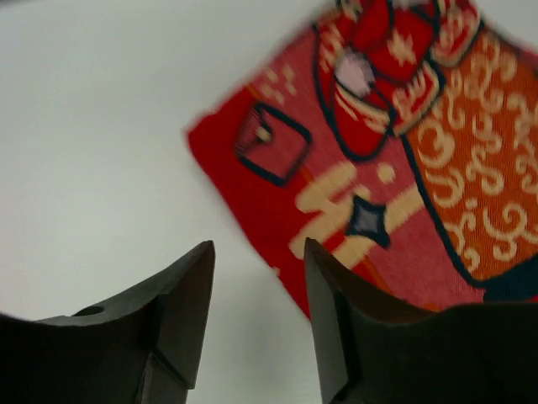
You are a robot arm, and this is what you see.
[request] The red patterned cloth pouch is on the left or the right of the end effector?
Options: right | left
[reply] right
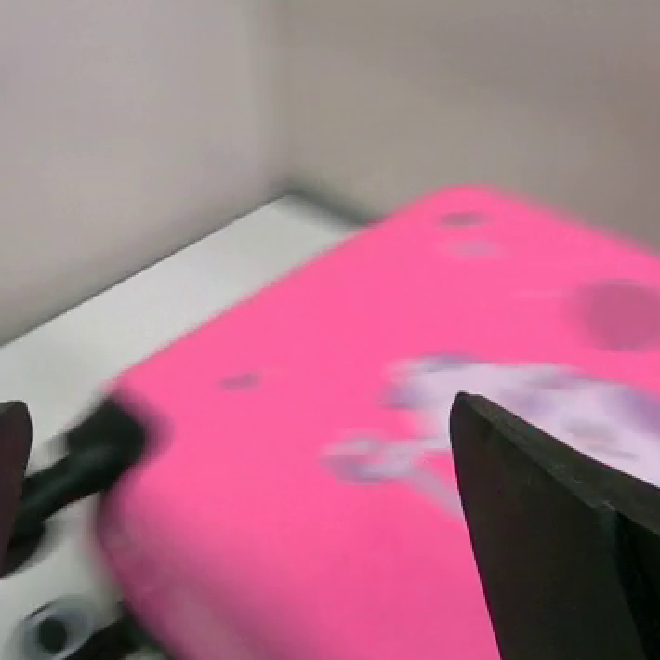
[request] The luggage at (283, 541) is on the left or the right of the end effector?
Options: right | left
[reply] right
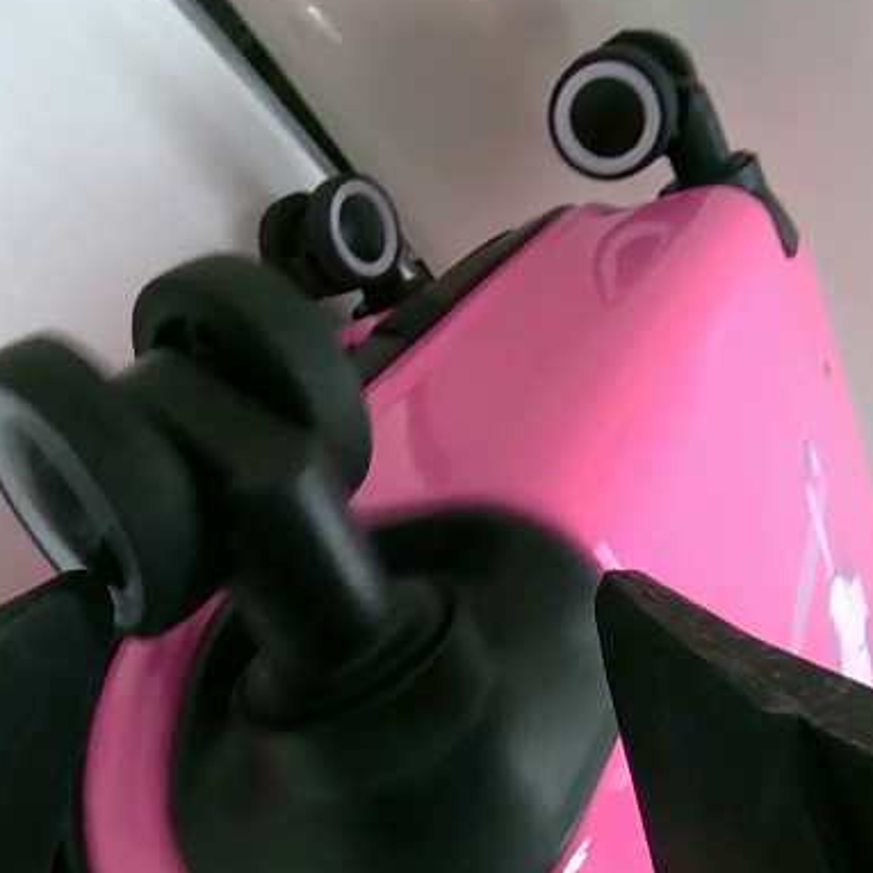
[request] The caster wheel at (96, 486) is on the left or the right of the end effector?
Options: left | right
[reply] left
